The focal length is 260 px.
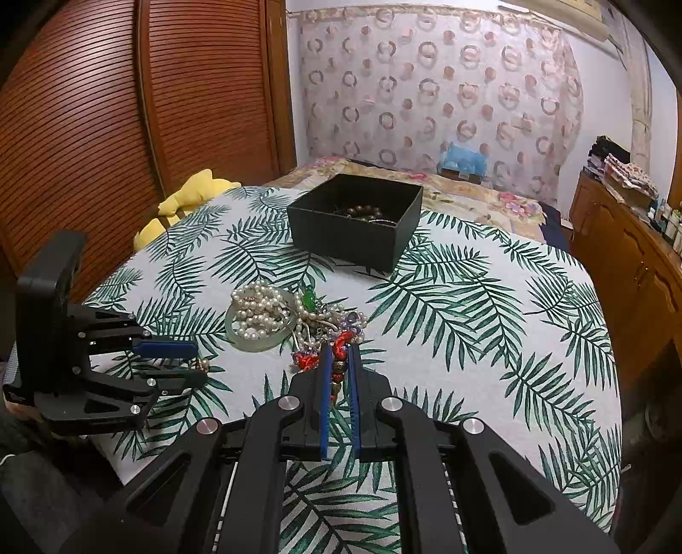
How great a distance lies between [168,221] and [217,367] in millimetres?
647

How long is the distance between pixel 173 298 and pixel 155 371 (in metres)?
0.139

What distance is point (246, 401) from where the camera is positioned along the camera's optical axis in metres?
0.177

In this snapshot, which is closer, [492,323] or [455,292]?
[492,323]

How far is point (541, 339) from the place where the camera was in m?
0.195

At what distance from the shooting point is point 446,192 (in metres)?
1.176

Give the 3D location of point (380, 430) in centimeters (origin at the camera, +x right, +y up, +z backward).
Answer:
(1.2, -4.1, -6.6)

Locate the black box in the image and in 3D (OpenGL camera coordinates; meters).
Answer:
(356, 222), at (0.016, 0.064, -0.252)

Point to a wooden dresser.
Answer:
(640, 255)

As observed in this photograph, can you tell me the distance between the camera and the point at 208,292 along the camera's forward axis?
271mm

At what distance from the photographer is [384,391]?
82 millimetres

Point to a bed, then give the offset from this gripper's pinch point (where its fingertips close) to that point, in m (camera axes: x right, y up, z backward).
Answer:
[469, 191], offset (0.661, 0.526, -1.036)

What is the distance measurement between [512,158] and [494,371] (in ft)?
6.714

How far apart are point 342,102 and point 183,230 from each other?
206.1 cm

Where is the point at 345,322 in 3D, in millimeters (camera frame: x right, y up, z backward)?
(5, -27, -205)

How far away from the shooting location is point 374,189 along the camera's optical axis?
13.75 inches

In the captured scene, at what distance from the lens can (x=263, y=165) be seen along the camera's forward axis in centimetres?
128.9

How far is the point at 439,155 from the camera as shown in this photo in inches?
70.69

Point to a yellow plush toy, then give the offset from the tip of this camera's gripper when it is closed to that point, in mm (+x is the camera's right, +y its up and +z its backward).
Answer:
(187, 200), offset (-460, 301, -537)

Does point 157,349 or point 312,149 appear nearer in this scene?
point 157,349

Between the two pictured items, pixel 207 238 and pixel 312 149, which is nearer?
pixel 207 238
